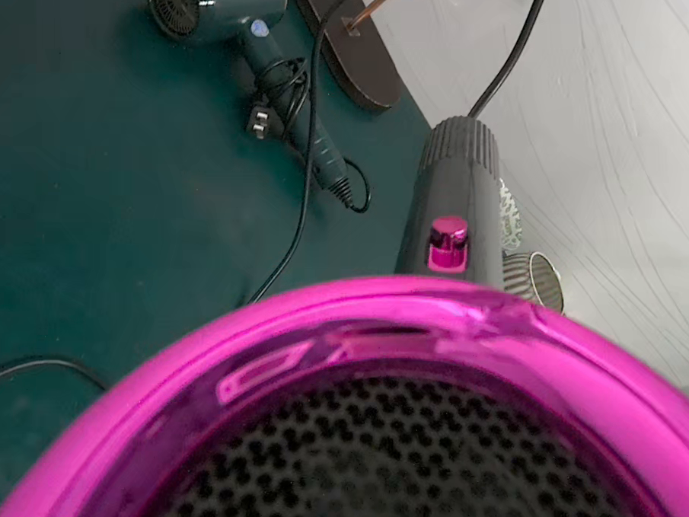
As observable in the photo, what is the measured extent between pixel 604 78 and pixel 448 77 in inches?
8.71

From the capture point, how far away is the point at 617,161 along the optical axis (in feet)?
2.220

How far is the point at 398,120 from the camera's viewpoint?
2.234 feet

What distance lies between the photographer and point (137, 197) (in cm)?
39.6

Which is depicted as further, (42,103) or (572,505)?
(42,103)

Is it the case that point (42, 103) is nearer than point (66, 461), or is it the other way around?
point (66, 461)

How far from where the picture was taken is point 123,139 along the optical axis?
15.92 inches

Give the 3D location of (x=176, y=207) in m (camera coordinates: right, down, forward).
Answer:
(-0.129, -0.039, 0.415)

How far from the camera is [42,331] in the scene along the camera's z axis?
1.079 ft

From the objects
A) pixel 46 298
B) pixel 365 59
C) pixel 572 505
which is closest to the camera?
pixel 572 505

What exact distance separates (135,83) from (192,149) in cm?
6.5

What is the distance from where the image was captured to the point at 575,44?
0.645 meters

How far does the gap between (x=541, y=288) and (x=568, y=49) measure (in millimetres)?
305

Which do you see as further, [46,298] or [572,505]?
[46,298]

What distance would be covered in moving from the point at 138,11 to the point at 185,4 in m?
0.050

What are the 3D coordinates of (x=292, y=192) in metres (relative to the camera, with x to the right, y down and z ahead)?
(-0.048, -0.062, 0.506)

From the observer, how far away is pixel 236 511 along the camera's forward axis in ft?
0.210

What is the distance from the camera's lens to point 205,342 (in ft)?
0.223

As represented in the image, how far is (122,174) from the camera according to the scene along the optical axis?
0.394 meters

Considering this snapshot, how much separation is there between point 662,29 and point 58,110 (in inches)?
25.73

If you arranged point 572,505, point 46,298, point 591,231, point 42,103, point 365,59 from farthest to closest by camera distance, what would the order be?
1. point 591,231
2. point 365,59
3. point 42,103
4. point 46,298
5. point 572,505

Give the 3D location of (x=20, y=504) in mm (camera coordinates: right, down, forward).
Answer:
(-34, 25, 61)

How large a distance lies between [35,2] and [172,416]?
43.6cm
